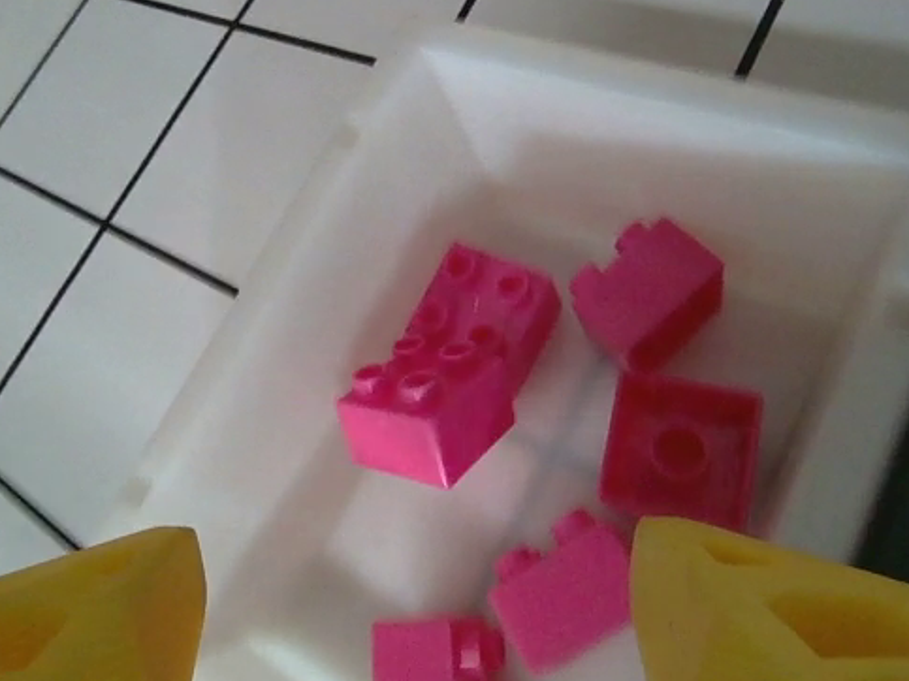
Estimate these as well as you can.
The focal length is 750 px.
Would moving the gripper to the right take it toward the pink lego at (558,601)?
yes

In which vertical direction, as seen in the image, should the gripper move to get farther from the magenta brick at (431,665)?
up

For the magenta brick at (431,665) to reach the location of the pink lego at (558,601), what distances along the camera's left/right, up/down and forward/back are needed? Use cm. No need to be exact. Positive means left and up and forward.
[-3, +2, +0]

